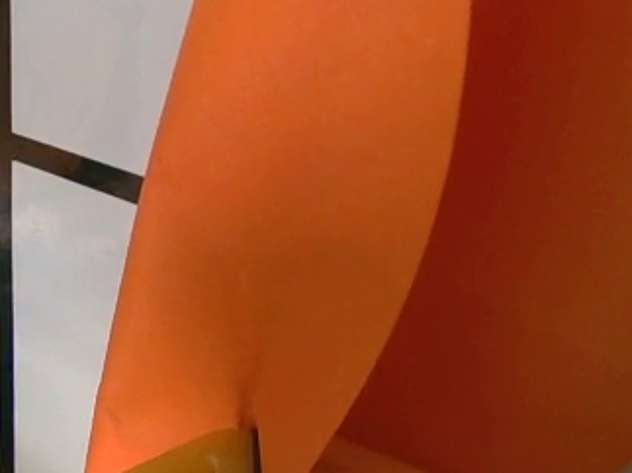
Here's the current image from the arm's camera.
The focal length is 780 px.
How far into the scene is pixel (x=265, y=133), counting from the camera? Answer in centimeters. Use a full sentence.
In camera coordinates, pixel (x=265, y=133) has a depth of 8.1 cm.
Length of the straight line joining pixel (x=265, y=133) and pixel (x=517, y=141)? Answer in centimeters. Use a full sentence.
Going straight from pixel (x=265, y=133) to pixel (x=517, y=141) covers 2.6 cm.
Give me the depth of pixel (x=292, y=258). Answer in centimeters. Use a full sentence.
Looking through the camera, pixel (x=292, y=258) is about 8.4 cm away.
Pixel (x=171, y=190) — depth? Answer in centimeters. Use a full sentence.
Measured from the camera, pixel (x=171, y=190) is 9.0 cm away.
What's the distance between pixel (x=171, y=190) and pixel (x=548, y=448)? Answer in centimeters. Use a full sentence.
Measured in 3D, the distance from pixel (x=171, y=190) to pixel (x=548, y=448) is 4.8 cm.
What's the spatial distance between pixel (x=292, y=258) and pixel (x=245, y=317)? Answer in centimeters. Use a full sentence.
The vector from pixel (x=292, y=258) to pixel (x=245, y=317) has a length of 1.0 cm.
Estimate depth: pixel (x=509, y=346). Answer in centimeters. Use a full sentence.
The distance from the camera to pixel (x=509, y=346) is 7.6 cm.
